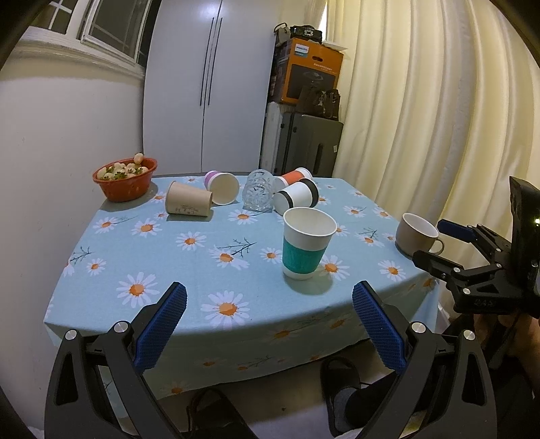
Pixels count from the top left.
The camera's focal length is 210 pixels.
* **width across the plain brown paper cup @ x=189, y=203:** 5.8 cm.
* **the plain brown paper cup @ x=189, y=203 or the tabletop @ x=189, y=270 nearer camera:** The tabletop.
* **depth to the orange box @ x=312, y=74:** 121.3 cm.
